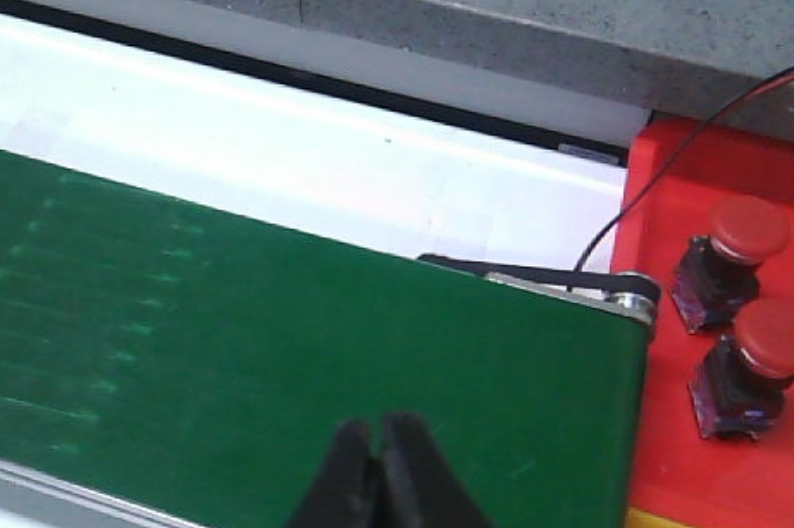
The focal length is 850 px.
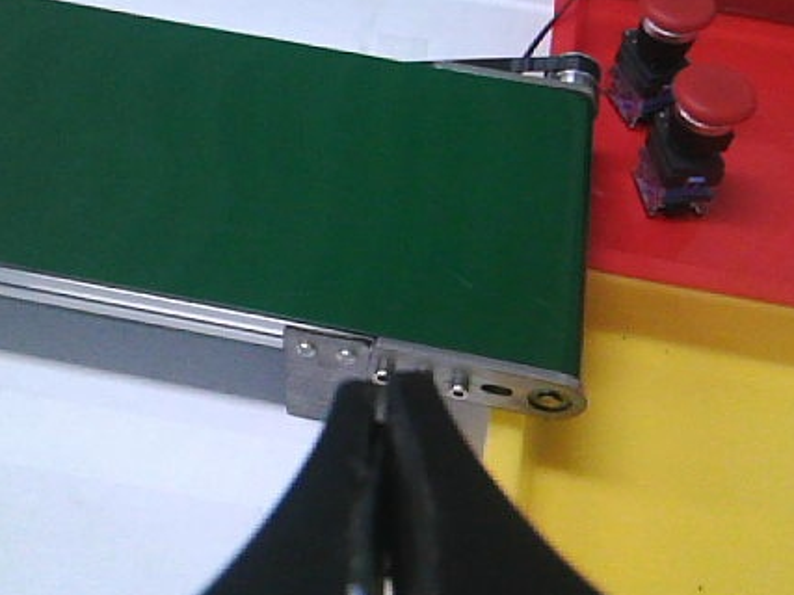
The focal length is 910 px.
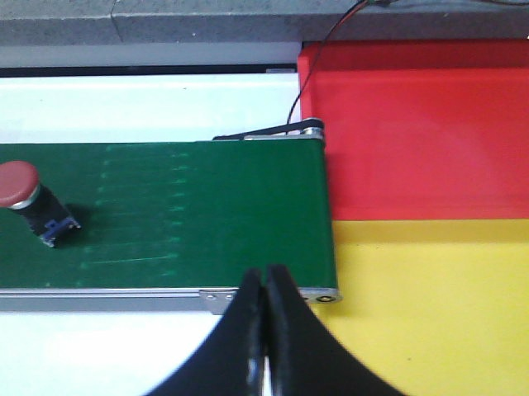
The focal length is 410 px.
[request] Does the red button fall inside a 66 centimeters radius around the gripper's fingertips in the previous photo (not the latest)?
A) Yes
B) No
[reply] A
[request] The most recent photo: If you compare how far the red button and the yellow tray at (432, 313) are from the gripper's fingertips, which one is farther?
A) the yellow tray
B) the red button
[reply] A
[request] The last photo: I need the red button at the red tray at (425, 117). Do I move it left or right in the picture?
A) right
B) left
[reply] A
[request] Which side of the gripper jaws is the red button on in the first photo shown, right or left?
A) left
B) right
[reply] B
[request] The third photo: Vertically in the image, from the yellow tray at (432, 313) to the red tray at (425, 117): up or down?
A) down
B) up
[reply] B
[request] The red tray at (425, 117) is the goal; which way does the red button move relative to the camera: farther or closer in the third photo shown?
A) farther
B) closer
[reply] A
